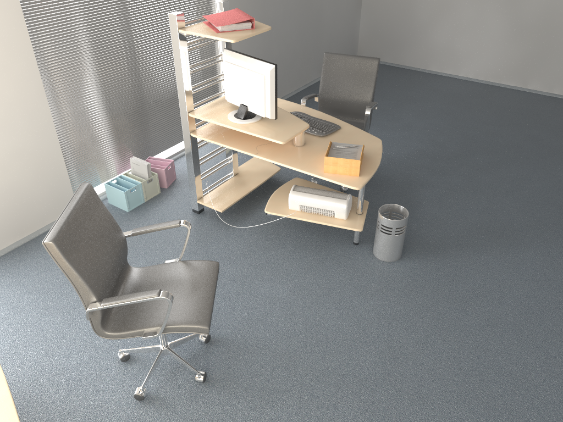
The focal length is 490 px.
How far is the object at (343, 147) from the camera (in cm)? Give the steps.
Opposite edges: (332, 147), (357, 145)
True size ≈ 17.3 cm
Size in pixels = √((357 - 332)² + (147 - 145)²) = 25 px
Depth = focal length × true size / size in pixels = 490 × 17.3 / 25 = 339.1 cm
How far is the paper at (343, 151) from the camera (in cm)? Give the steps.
Opposite edges: (329, 149), (361, 152)
True size ≈ 21.1 cm
Size in pixels = √((361 - 329)² + (152 - 149)²) = 32 px
Depth = focal length × true size / size in pixels = 490 × 21.1 / 32 = 323.1 cm
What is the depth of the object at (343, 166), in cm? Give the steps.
Opposite edges: (324, 161), (360, 165)
True size ≈ 24.3 cm
Size in pixels = √((360 - 324)² + (165 - 161)²) = 36 px
Depth = focal length × true size / size in pixels = 490 × 24.3 / 36 = 330.8 cm
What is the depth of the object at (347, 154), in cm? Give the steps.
Opposite edges: (328, 149), (362, 157)
True size ≈ 23.1 cm
Size in pixels = √((362 - 328)² + (157 - 149)²) = 35 px
Depth = focal length × true size / size in pixels = 490 × 23.1 / 35 = 323.4 cm
